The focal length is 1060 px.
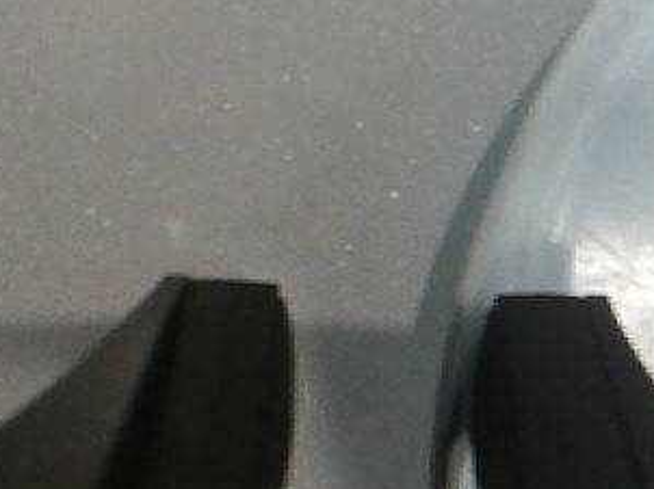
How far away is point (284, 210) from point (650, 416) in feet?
0.16

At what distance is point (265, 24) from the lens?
115 millimetres

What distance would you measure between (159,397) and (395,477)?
50 millimetres

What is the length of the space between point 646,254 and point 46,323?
0.07 metres

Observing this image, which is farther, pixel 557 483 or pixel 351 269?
pixel 351 269

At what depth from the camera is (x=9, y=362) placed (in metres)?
0.13

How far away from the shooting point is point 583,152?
0.12 metres

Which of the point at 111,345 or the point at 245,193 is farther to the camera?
the point at 245,193

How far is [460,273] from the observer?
127 mm

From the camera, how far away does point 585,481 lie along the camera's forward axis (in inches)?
3.32

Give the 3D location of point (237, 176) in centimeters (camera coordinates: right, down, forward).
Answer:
(-1.0, -0.8, 12.1)

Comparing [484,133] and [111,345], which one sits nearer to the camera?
[111,345]

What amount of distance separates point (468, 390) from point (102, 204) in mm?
48

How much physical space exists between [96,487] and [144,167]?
49 mm

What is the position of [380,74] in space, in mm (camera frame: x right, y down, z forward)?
(6, -19, 118)

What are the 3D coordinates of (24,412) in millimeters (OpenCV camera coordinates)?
(-24, 13, 89)

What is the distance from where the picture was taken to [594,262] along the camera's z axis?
0.416ft

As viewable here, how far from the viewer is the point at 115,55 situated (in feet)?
0.38

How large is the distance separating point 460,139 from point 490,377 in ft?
0.10

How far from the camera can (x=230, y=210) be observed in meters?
0.12

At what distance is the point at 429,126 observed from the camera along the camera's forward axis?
4.76 inches
